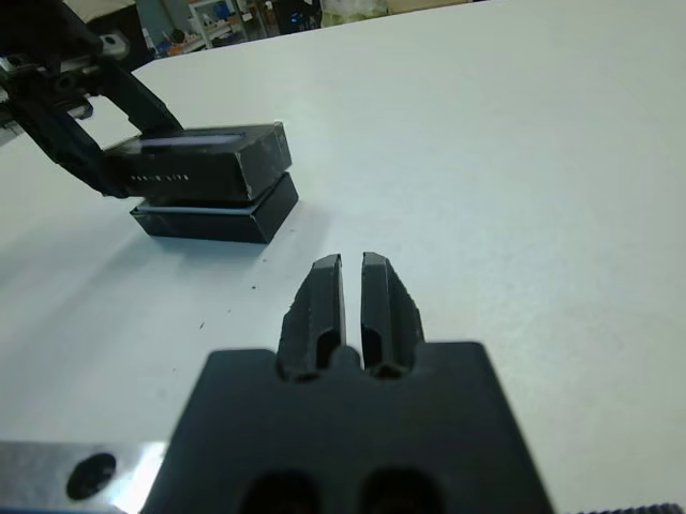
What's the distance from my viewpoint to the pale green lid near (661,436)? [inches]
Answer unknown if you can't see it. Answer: unknown
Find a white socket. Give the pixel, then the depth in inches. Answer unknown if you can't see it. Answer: unknown
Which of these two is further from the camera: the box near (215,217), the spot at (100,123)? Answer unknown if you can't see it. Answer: the spot at (100,123)
